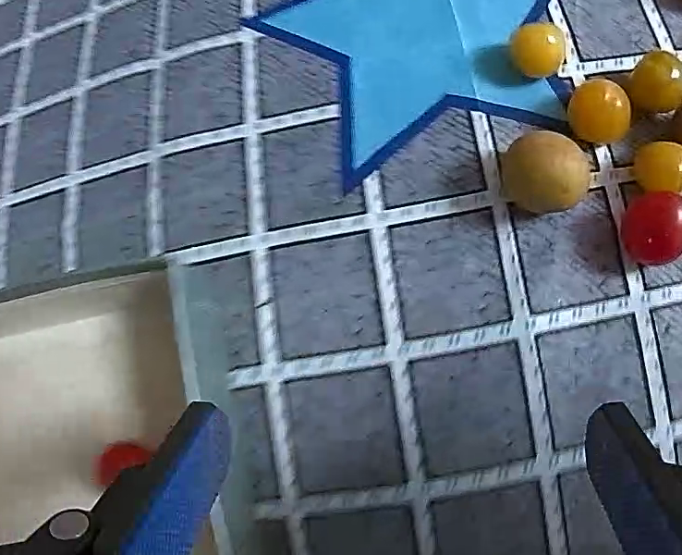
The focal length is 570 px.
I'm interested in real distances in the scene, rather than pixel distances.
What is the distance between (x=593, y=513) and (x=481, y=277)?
0.082 metres

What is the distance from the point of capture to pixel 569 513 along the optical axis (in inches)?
5.94

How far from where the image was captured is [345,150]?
0.189 meters

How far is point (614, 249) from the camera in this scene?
16.5 centimetres

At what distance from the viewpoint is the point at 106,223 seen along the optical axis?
7.88 inches

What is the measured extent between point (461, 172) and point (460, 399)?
0.236 ft

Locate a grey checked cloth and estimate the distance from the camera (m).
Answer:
[401,441], 0.165 m

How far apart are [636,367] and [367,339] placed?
0.276 feet

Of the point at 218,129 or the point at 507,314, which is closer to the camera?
the point at 507,314

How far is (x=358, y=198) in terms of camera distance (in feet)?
0.603

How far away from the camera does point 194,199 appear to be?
0.639ft

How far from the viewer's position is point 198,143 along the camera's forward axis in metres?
0.199

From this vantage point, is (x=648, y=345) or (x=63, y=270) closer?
(x=648, y=345)

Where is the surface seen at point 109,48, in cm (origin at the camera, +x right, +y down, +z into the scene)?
(-10.3, -9.7, 22.0)

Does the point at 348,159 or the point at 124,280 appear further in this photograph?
the point at 348,159

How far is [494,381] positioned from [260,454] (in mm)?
76

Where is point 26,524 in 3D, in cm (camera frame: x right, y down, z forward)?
(-12.1, 9.3, 17.7)

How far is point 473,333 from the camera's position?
0.551ft
